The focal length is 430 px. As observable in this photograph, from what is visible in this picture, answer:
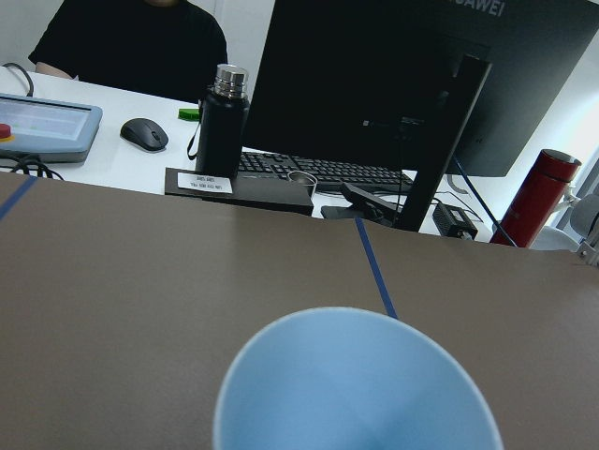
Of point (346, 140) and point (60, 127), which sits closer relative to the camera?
point (346, 140)

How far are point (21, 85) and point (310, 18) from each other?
738 mm

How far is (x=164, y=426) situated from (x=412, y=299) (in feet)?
0.94

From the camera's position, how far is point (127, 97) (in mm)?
1054

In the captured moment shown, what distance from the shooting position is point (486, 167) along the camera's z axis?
2.585ft

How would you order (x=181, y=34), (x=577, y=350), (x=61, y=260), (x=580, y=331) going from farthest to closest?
(x=181, y=34) → (x=580, y=331) → (x=577, y=350) → (x=61, y=260)

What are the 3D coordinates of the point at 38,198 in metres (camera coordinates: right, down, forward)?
(-0.279, -0.027, 0.461)

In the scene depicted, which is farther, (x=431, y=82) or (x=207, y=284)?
(x=431, y=82)

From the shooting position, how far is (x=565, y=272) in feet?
2.01

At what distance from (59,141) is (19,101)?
7.22 inches

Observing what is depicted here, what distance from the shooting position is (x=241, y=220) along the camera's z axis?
521 millimetres

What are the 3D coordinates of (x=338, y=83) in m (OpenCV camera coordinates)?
(0.054, -0.195, 0.605)

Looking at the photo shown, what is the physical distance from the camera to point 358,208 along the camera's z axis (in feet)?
2.51

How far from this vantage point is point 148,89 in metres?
1.26

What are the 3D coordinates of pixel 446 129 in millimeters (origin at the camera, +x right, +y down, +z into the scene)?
(205, -130, 601)

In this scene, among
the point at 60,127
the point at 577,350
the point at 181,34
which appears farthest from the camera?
the point at 181,34

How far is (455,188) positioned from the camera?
107.6 cm

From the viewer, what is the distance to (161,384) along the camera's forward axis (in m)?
0.31

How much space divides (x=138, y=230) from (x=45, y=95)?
689mm

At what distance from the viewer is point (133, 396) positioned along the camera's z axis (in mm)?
296

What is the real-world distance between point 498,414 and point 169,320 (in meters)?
0.29

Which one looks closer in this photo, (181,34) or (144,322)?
(144,322)

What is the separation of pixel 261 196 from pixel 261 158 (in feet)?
0.84
